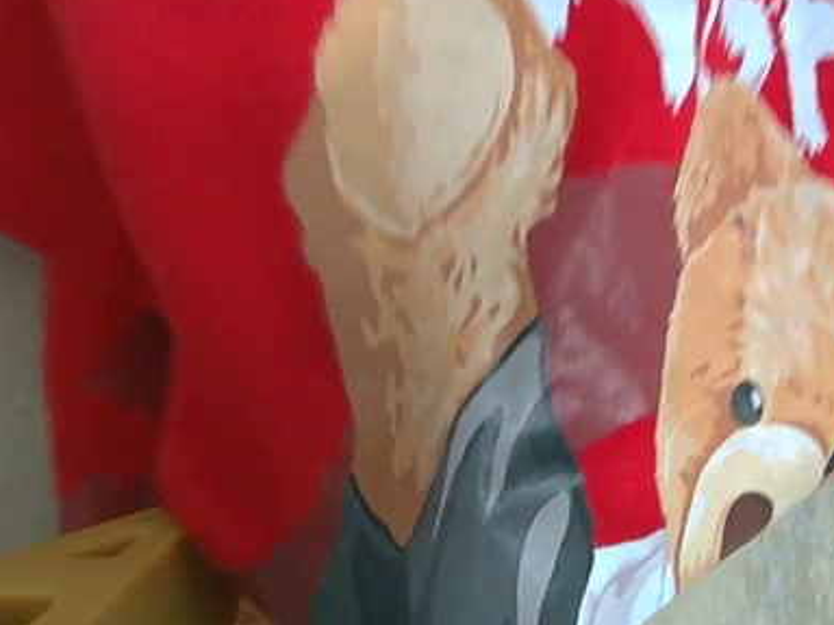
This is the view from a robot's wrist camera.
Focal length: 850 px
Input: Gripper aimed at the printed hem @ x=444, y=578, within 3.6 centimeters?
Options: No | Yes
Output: Yes
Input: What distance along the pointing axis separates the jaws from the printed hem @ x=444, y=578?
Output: 8 millimeters.
